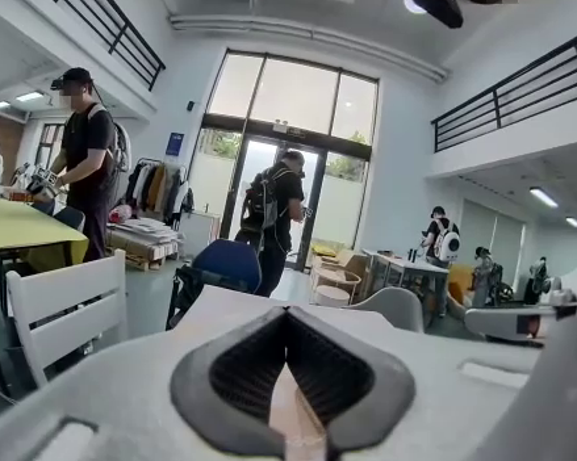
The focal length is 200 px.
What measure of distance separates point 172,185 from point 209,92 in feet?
6.949

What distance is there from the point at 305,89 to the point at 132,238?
416.2 centimetres

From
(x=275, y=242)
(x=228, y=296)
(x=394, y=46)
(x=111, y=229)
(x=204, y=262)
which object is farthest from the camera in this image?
(x=394, y=46)

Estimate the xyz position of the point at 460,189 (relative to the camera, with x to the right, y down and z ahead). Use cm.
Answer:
(387.7, -83.5, 357.6)

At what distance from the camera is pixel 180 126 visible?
10.439 ft

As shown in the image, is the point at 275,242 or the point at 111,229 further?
the point at 111,229

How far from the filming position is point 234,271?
3.973 feet

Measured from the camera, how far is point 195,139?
11.184ft

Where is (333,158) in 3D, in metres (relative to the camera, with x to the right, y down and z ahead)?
(0.899, -1.440, 3.741)

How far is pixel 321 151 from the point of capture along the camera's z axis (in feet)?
12.079

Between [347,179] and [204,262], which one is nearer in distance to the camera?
[204,262]

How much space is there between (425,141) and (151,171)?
5.324 m

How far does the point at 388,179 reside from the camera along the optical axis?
3497 mm

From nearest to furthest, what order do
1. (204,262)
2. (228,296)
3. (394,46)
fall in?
(228,296) < (204,262) < (394,46)

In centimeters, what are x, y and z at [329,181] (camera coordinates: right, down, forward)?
(80.8, -95.7, 378.6)

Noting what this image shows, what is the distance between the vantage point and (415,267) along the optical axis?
2.144m

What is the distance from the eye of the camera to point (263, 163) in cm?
367.7

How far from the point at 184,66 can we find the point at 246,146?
2.305 meters

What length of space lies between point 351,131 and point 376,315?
152.93 inches

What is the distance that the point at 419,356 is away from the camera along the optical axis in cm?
48.2

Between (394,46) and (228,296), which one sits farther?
(394,46)

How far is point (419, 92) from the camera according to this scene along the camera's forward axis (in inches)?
131.30

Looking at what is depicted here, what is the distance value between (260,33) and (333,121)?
2.488 m
